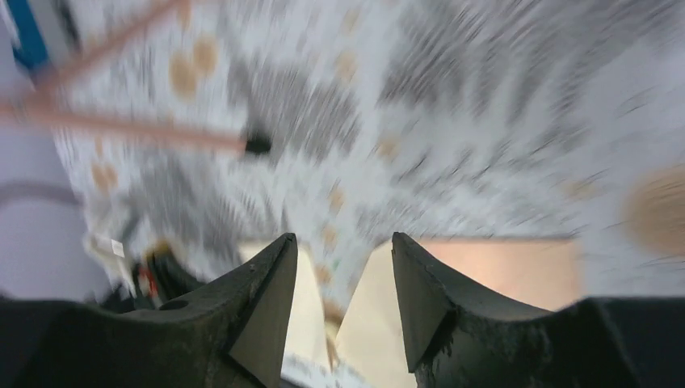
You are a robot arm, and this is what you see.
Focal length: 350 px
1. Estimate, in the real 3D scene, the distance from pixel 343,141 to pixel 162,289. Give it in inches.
7.5in
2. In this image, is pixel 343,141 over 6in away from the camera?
yes
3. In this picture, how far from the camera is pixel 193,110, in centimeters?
32.7cm
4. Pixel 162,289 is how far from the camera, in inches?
11.2in
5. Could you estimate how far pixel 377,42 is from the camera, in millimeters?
210mm
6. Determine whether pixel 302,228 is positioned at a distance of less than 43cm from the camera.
yes
